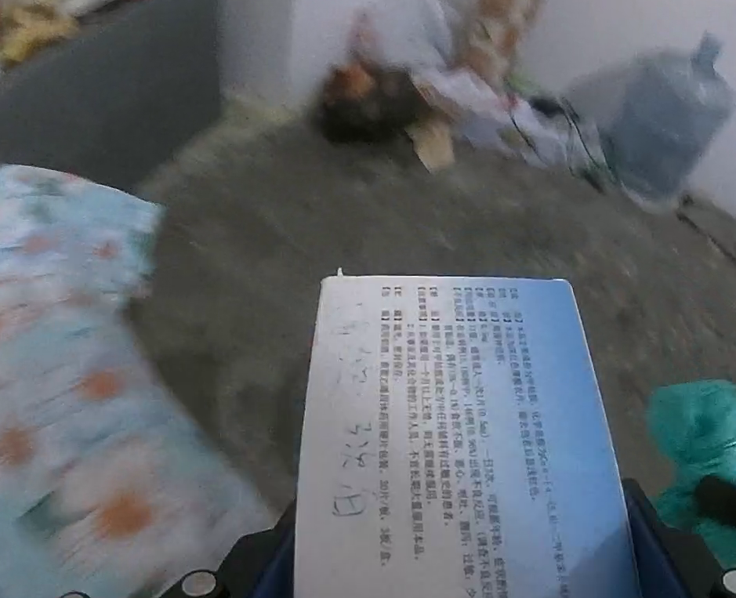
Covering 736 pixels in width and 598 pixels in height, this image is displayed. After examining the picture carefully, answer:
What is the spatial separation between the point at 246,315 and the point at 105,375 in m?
0.612

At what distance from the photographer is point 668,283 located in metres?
0.941

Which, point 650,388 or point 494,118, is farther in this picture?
point 494,118

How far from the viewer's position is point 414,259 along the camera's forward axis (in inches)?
35.70

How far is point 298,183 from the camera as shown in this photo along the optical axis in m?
1.015

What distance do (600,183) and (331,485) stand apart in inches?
48.15

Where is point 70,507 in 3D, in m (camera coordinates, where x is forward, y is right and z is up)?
(0.159, -0.130, -0.078)

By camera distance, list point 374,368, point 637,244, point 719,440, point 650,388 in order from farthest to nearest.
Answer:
point 637,244, point 650,388, point 719,440, point 374,368

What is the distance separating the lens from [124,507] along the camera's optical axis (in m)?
0.163

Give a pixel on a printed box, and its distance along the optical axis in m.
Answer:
(462,536), 0.082 m

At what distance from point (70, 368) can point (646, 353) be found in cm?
92.4

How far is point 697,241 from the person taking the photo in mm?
1056

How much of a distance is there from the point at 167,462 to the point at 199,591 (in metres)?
0.123

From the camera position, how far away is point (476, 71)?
1.188 m

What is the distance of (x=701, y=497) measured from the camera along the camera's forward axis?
0.498 ft

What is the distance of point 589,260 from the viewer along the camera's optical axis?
0.952 meters

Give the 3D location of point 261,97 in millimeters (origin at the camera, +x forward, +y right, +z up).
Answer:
(1176, -299, 530)

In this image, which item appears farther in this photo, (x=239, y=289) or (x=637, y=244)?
(x=637, y=244)
